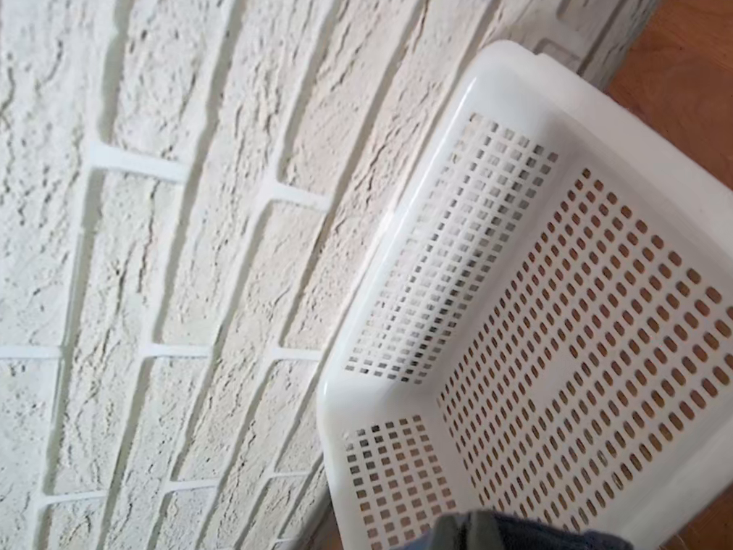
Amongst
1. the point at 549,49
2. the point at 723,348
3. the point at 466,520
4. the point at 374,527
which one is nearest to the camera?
the point at 466,520

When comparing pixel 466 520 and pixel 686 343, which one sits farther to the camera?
pixel 686 343

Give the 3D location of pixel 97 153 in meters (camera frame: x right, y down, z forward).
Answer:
(-0.142, -0.063, 0.303)

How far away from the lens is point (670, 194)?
0.591 ft

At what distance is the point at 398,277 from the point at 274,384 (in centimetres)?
15.3

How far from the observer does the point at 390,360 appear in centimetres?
45.8

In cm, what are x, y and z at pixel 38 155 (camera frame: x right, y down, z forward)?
(-16.7, -5.9, 29.6)

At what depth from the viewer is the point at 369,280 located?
0.41 m

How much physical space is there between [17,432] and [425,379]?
0.31m

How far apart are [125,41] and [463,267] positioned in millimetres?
261

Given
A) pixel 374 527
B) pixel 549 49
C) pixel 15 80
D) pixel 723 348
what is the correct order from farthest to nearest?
pixel 374 527 → pixel 549 49 → pixel 15 80 → pixel 723 348

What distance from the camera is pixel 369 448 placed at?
0.45m

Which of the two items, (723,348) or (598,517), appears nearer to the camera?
(723,348)

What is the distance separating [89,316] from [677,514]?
363mm

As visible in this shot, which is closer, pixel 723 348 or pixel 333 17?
pixel 723 348

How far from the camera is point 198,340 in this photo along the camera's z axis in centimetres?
41.2

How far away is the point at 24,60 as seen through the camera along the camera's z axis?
0.27m

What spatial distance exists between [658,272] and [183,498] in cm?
48.8

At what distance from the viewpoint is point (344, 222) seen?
0.38 m

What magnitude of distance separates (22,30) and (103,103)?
0.133 ft

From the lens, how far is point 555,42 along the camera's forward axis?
321mm

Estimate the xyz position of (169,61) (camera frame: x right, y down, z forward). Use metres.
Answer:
(-0.099, -0.105, 0.281)

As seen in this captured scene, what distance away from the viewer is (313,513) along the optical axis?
0.63 m
